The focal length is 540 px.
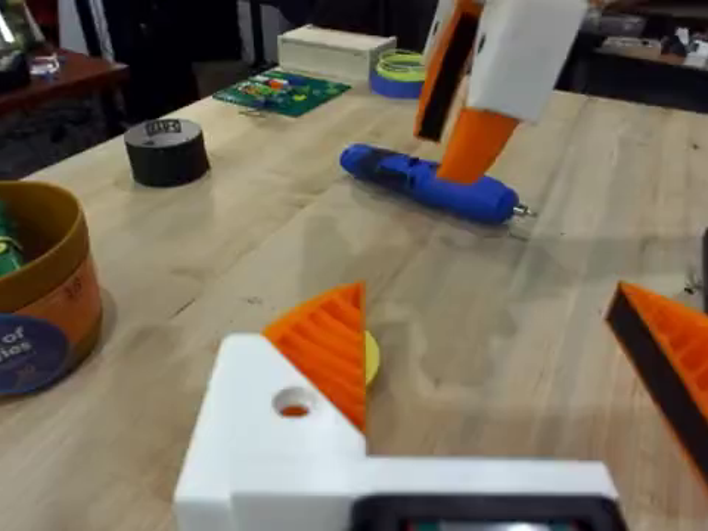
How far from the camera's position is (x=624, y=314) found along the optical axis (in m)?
0.179

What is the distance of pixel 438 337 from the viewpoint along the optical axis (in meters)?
0.415

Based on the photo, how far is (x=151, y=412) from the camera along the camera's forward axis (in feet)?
1.162

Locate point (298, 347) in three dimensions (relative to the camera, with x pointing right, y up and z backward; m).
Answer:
(-0.016, -0.024, -0.160)

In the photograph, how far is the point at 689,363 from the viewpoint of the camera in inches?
6.46

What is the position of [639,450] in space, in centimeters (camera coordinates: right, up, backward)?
(17.9, -11.6, -33.4)

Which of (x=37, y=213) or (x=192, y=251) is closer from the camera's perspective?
(x=37, y=213)

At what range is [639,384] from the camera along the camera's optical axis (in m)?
0.376

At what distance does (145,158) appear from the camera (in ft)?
1.951

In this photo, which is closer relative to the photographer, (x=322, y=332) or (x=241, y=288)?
(x=322, y=332)

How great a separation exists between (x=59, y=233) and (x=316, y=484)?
1.274ft

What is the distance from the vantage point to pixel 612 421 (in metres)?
0.351

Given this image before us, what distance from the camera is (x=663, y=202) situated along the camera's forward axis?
0.595 m

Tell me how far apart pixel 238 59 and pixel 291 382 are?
2.529m

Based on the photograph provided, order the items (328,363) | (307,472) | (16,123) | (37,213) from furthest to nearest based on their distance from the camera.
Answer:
1. (16,123)
2. (37,213)
3. (328,363)
4. (307,472)

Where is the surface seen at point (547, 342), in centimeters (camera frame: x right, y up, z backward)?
(14.9, -6.0, -41.0)

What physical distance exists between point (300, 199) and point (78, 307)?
0.910ft

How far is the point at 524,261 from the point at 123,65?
1247 mm

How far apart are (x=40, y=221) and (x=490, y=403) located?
14.16 inches

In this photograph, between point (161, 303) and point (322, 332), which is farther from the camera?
point (161, 303)

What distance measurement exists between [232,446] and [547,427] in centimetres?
28.2

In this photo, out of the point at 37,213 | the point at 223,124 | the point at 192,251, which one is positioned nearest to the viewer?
the point at 37,213

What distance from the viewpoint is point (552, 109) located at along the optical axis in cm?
82.9
